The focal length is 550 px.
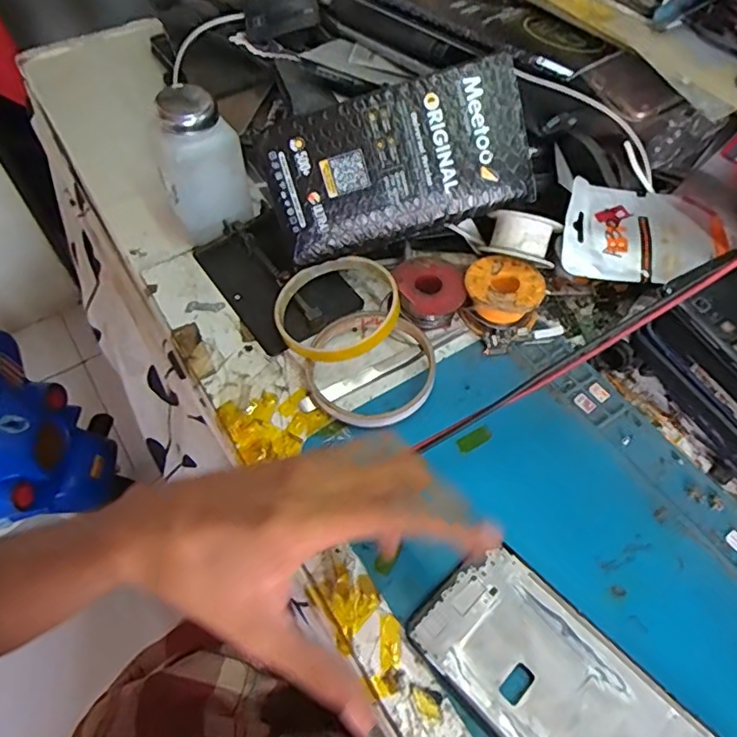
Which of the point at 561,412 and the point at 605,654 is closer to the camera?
the point at 605,654

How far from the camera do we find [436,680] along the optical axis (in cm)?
26.9

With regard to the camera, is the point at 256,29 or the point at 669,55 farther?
the point at 256,29

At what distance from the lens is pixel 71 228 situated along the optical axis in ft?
2.014

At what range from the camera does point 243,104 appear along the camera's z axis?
47.6 centimetres

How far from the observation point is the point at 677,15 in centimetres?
32.9

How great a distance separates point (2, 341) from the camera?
0.900 metres

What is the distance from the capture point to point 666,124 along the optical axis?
1.358 ft

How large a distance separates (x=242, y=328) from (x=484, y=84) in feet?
0.740

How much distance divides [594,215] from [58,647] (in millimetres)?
1809

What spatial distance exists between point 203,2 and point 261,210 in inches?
10.15

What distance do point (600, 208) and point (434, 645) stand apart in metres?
0.304

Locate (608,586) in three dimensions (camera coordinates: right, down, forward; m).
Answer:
(0.129, 0.117, 0.297)

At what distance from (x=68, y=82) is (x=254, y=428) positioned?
0.474 meters

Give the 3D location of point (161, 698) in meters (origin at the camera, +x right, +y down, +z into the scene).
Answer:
(-0.183, 0.291, 0.487)

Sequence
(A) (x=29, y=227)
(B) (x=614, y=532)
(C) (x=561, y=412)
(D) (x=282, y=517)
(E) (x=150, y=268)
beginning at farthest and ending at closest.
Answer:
(A) (x=29, y=227), (E) (x=150, y=268), (C) (x=561, y=412), (B) (x=614, y=532), (D) (x=282, y=517)

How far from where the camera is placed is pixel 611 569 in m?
0.302

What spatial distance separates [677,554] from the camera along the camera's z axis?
0.304 metres

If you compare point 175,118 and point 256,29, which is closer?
point 175,118

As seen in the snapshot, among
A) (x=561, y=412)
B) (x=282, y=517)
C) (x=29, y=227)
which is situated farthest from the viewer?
(x=29, y=227)

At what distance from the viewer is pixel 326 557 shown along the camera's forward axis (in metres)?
0.300

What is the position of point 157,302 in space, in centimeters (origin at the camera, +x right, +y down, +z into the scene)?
(-15.4, -4.8, 40.2)

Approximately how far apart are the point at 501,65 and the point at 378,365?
20.5 centimetres
